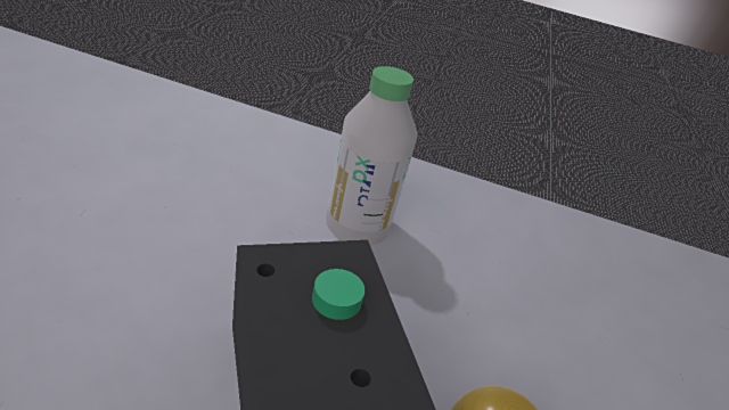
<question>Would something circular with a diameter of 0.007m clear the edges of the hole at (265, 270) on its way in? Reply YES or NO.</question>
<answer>YES</answer>
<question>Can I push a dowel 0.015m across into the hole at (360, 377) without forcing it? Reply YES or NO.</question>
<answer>NO</answer>
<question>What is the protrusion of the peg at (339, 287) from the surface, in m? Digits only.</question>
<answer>0.010</answer>
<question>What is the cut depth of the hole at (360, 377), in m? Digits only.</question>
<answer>0.008</answer>
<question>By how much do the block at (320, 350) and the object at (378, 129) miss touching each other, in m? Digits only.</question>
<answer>0.079</answer>
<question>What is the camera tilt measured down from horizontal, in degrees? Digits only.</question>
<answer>36</answer>
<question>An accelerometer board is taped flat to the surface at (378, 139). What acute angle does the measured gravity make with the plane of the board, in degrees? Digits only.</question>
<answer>28</answer>
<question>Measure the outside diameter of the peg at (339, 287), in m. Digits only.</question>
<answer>0.027</answer>
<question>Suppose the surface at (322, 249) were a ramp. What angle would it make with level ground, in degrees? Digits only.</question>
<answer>0</answer>
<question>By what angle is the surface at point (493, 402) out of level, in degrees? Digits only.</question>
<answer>23</answer>
